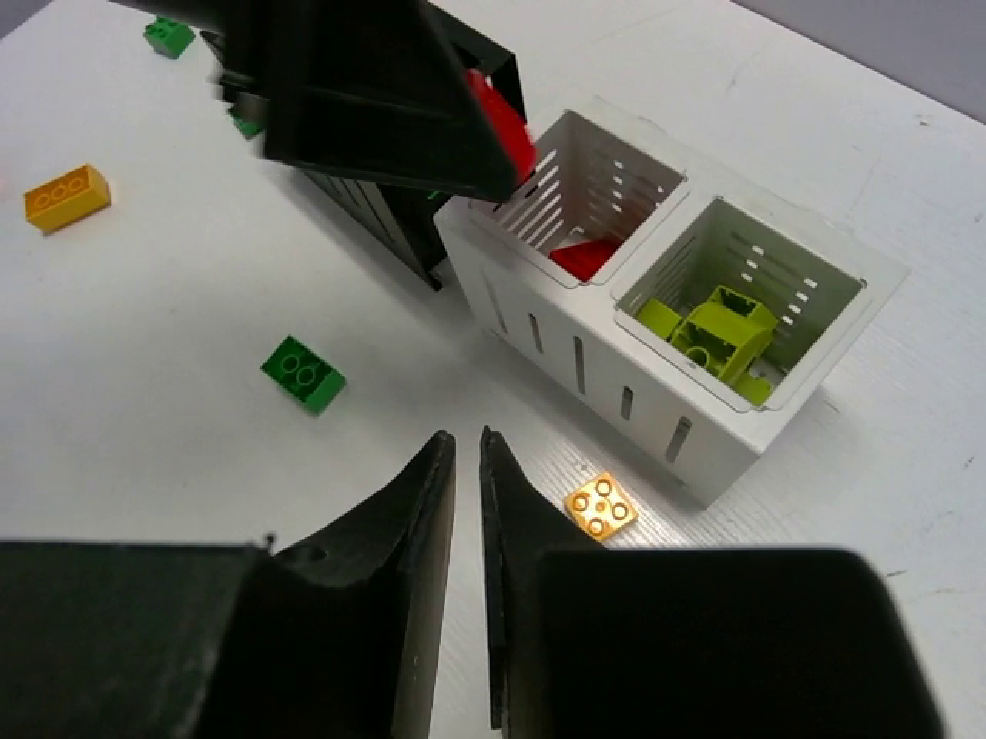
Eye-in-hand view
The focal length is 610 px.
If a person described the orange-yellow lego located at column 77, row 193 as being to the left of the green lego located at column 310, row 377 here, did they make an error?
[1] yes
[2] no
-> 2
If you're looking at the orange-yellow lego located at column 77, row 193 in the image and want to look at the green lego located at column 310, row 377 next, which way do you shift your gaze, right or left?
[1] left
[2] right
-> 2
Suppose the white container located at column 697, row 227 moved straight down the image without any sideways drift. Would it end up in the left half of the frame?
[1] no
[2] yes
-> 1
